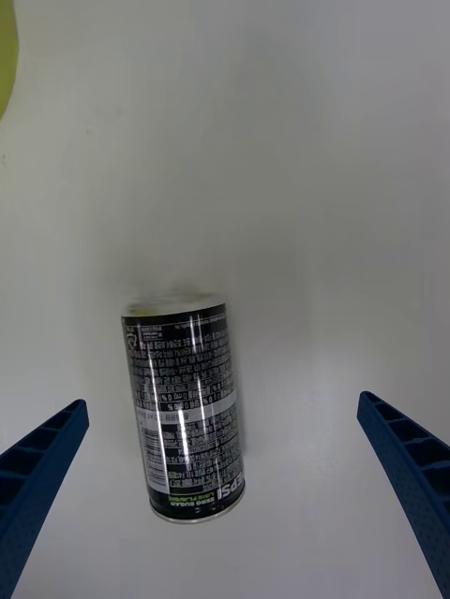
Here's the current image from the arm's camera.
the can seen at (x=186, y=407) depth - 16.6 centimeters.
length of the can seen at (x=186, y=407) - 11.9 centimeters.
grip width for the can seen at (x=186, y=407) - 5.0 centimeters.
